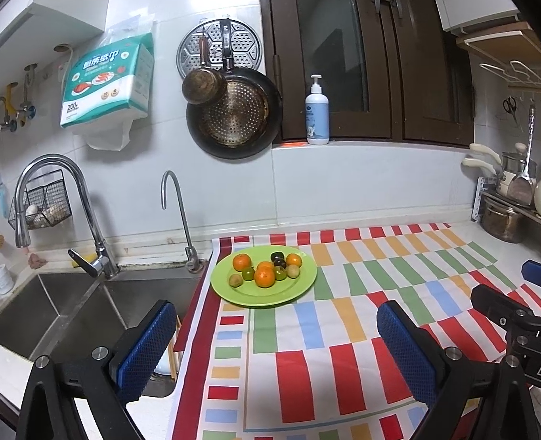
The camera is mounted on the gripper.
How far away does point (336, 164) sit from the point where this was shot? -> 60.7 cm
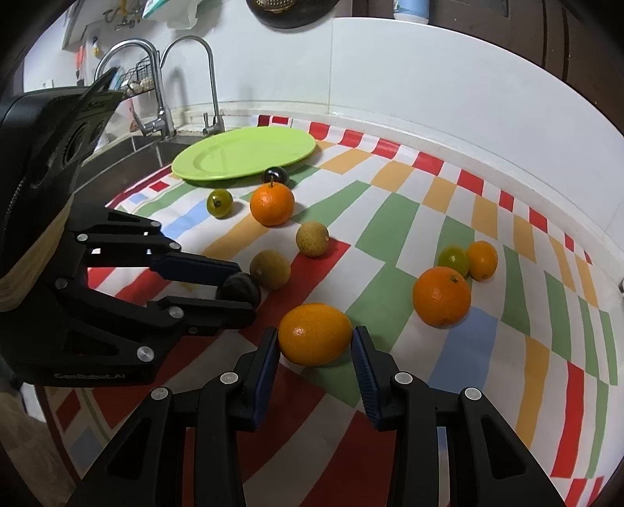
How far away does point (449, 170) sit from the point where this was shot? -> 31.2 cm
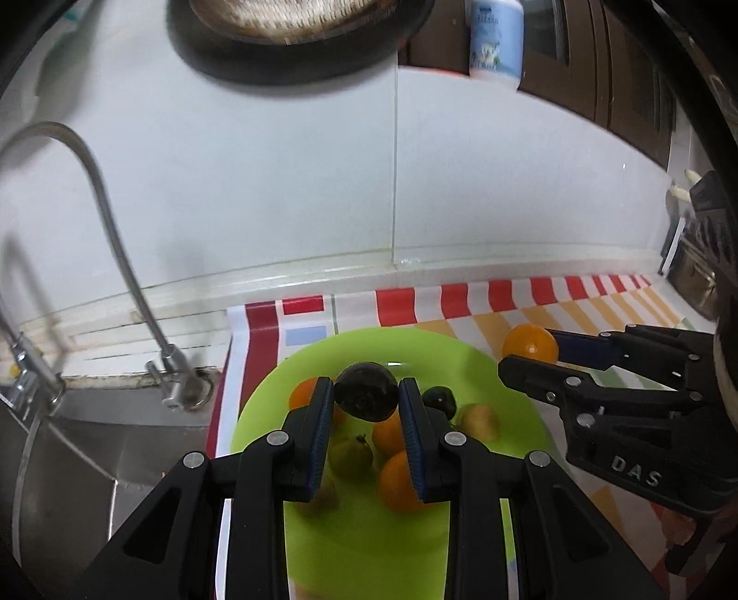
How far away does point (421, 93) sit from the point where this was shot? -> 19.2 cm
